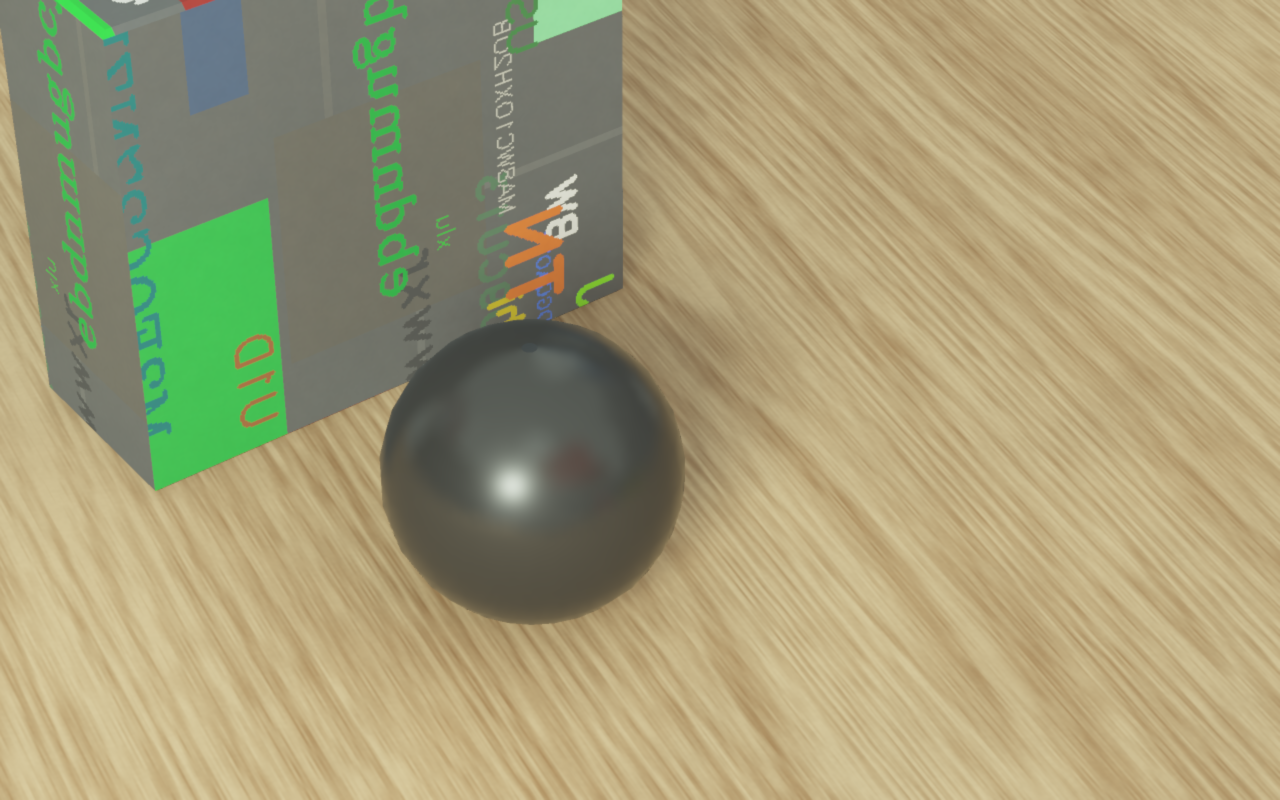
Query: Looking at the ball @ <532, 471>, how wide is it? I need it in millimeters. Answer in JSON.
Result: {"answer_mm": 39}
